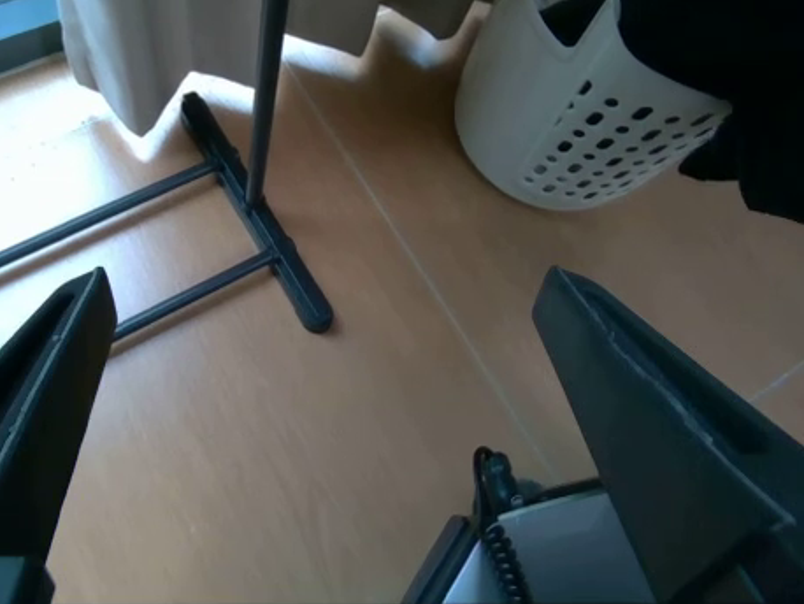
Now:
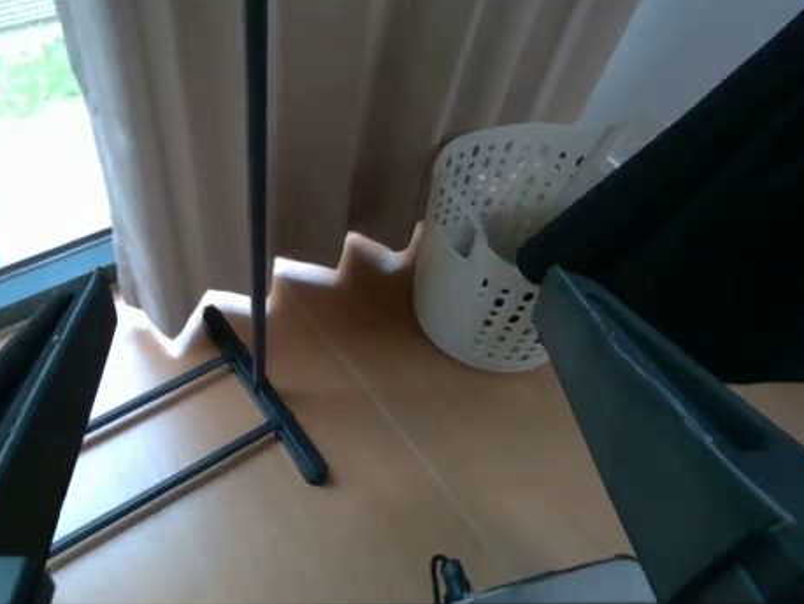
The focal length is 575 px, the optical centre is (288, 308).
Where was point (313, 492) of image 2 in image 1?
[312, 340]
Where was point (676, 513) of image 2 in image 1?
on the gripper
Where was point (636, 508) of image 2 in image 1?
on the gripper
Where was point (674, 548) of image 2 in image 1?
on the gripper
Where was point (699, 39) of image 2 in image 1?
out of view
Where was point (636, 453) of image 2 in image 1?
on the gripper
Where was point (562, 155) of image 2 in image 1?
out of view
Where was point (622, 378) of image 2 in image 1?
on the gripper
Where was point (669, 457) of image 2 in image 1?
on the gripper
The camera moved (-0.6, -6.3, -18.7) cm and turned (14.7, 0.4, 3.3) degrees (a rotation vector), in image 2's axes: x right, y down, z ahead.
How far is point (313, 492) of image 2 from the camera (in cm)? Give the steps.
In image 1: (312, 340)
Lens distortion: small
Without the rotation = (312, 340) rotated by (-14.7, -0.4, -3.3) degrees = (315, 492)
Parallax in x = 315 - 313 = 2 px, too small to triangulate
Depth by eye ~ 87.4 cm
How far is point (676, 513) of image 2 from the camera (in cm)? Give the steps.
In image 1: it moves with the camera, so can't triangulate
Depth by eye ~ 13.3 cm
